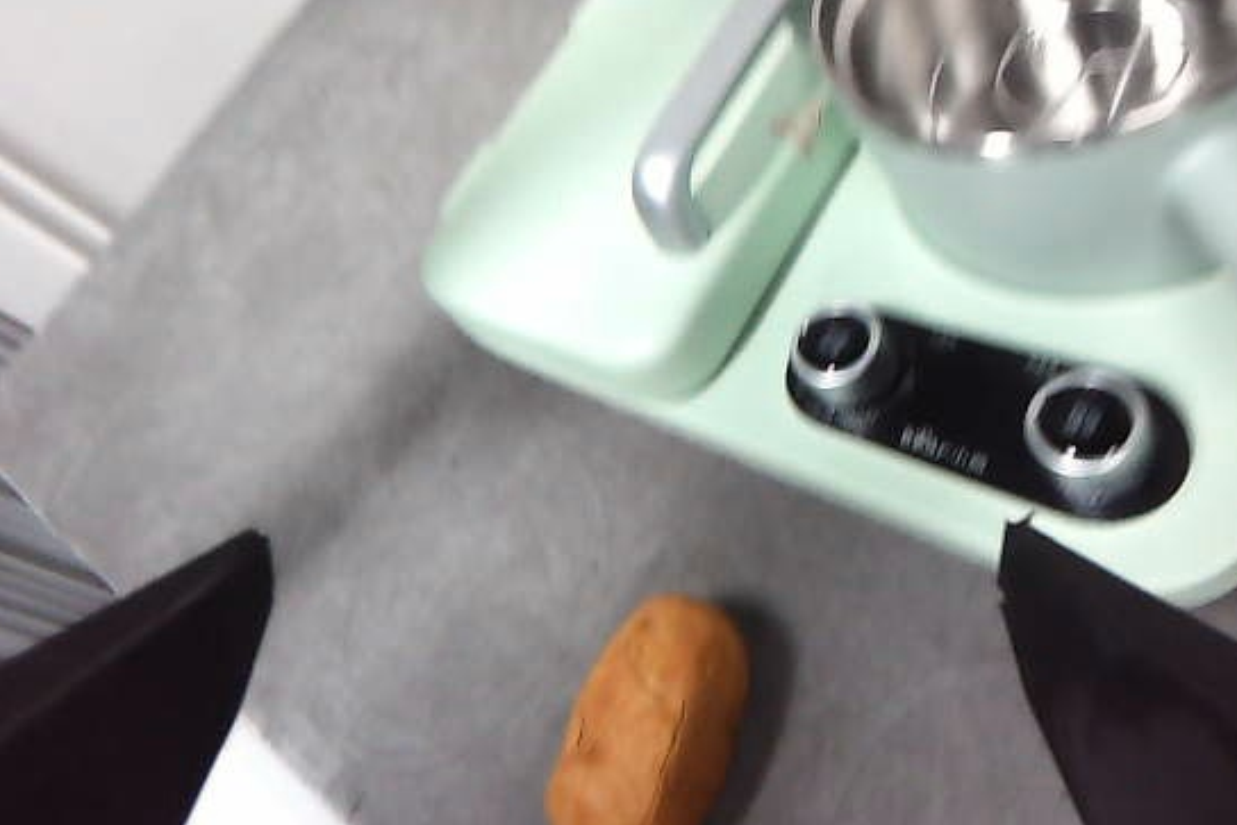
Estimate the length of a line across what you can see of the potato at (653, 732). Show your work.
Actual size ≈ 5.8 cm
Endpoints: (574, 707), (732, 757)
Size in pixels = √((732 − 574)² + (757 − 707)²) = 166 px
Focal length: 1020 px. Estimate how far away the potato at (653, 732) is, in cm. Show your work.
Depth = focal length × actual size ÷ size in pixels = 1020 × 5.8 ÷ 166 = 35.6 cm
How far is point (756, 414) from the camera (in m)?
0.38
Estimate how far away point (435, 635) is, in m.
0.47
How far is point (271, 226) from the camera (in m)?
0.73
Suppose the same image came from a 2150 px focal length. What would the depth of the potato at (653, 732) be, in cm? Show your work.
Depth = focal length × actual size ÷ size in pixels = 2150 × 5.8 ÷ 166 = 75.1 cm
